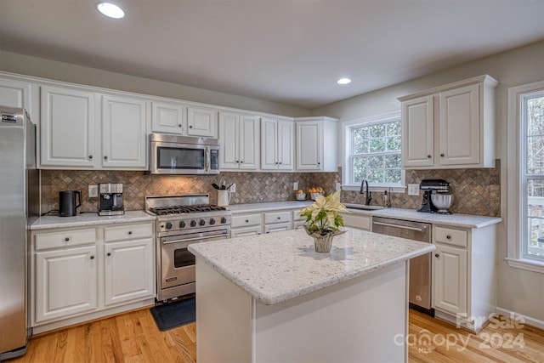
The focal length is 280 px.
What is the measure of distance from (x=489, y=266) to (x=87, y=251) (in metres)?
3.64

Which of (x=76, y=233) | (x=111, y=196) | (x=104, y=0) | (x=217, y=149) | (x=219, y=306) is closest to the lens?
(x=219, y=306)

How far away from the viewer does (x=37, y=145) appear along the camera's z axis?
2.47 metres

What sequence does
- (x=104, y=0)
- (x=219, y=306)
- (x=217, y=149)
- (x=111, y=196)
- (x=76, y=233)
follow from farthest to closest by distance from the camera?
(x=217, y=149)
(x=111, y=196)
(x=76, y=233)
(x=104, y=0)
(x=219, y=306)

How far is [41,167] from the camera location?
98.7 inches

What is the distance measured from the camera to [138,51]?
2.57m

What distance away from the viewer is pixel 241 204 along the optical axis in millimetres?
3969

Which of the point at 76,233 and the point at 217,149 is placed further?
the point at 217,149

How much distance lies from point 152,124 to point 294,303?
2604 millimetres

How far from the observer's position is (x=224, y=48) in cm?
252

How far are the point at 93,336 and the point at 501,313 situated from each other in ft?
12.0

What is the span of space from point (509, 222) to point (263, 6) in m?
2.83

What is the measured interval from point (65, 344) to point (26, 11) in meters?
2.51

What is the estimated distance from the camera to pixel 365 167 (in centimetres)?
399

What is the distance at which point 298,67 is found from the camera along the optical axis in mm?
2961

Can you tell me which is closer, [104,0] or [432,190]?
[104,0]

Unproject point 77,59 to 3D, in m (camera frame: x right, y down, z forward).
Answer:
(-1.91, -1.20, 2.73)

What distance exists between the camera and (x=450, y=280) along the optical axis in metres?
2.50

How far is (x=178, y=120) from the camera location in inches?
126

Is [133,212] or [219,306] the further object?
[133,212]

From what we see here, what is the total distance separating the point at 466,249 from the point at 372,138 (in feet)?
6.34

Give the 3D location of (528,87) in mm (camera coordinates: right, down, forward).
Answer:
(2259, -832, 2447)

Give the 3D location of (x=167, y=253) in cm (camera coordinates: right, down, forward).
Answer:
(-106, 74, 284)
